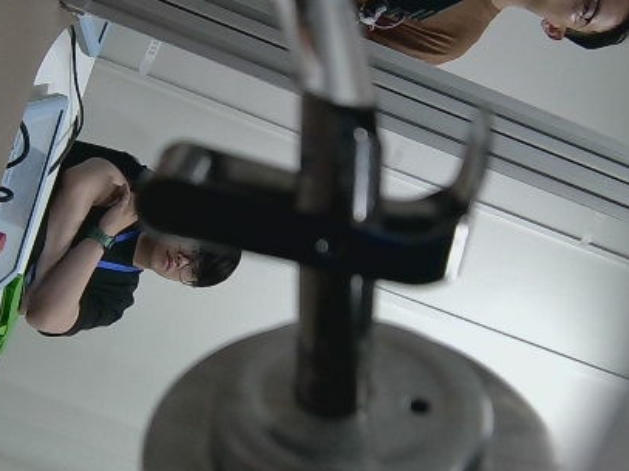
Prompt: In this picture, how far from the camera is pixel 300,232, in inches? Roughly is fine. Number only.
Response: 6

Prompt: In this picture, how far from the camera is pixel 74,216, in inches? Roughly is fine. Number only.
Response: 61

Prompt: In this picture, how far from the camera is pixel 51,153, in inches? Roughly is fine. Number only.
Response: 41

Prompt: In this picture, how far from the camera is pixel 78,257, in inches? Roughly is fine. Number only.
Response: 61

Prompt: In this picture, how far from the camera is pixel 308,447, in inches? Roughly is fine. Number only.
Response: 6

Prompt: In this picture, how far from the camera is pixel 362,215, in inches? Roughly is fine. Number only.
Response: 6

